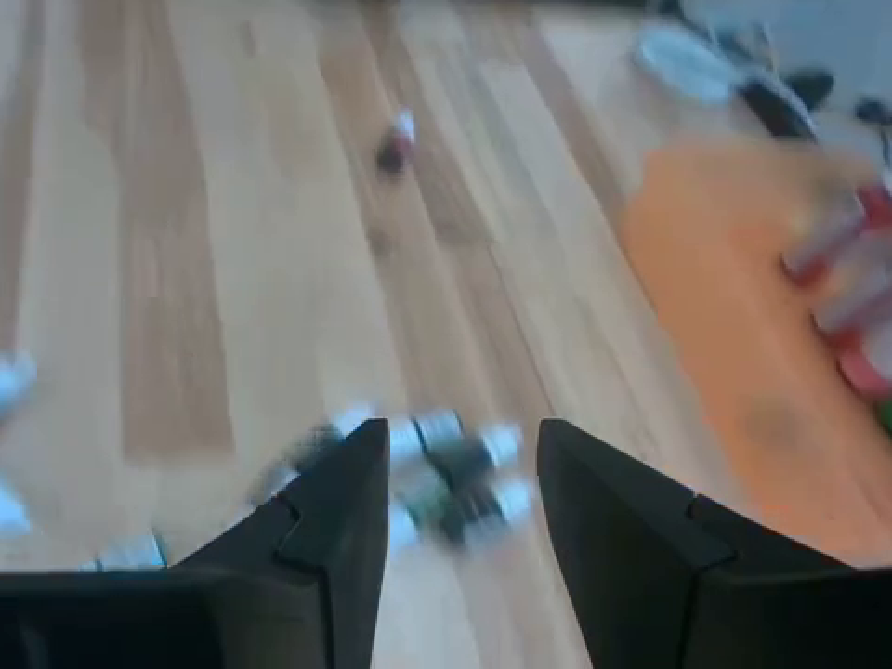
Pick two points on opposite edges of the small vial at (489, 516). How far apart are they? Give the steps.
True span ≈ 2.2 cm
Opposite edges: (474, 487), (498, 534)
Span in pixels = √((498 − 474)² + (534 − 487)²) = 53 px
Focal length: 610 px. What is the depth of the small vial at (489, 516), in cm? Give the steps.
Distance from the camera = focal length × true span / span in pixels = 610 × 2.2 / 53 = 25.3 cm
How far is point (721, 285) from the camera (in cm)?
40.6
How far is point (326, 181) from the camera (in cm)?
37.2
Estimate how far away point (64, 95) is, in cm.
35.8
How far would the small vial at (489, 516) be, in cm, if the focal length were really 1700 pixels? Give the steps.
Distance from the camera = focal length × true span / span in pixels = 1700 × 2.2 / 53 = 70.6 cm
